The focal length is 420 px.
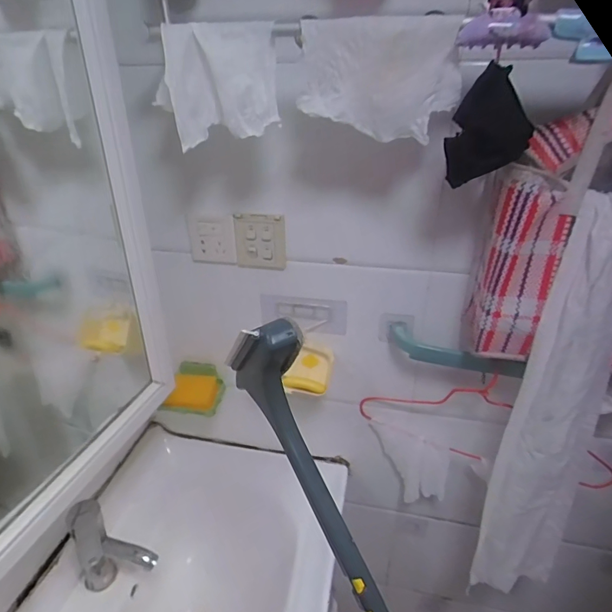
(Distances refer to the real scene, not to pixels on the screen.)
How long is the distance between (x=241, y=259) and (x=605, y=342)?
554 mm

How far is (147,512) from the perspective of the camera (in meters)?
0.873

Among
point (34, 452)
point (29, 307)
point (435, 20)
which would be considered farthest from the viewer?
point (34, 452)

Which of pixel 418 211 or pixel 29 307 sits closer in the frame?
pixel 418 211

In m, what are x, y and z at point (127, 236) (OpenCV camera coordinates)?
(-0.247, -0.096, 0.579)

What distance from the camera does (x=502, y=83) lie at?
17.19 inches

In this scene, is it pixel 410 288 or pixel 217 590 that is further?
pixel 217 590

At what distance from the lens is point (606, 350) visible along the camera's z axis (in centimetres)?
56.2

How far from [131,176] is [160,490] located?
65.4 centimetres

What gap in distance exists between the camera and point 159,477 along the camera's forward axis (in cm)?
89.8

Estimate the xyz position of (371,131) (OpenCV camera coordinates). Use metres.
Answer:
(0.080, -0.213, 0.509)

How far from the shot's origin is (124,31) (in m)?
0.588

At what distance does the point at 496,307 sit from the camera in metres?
0.576

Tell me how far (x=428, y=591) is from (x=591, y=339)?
0.876 metres

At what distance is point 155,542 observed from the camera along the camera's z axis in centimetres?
85.3

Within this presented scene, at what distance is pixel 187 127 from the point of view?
532 mm

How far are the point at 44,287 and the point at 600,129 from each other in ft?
3.483

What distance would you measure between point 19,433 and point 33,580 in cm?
67.5

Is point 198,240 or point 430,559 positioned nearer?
point 198,240

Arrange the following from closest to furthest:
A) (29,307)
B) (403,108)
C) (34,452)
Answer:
(403,108)
(29,307)
(34,452)

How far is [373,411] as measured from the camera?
33.44 inches

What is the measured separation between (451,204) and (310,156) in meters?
0.228

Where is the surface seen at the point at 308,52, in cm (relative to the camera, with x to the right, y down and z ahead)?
(0.3, -28.7, 47.1)
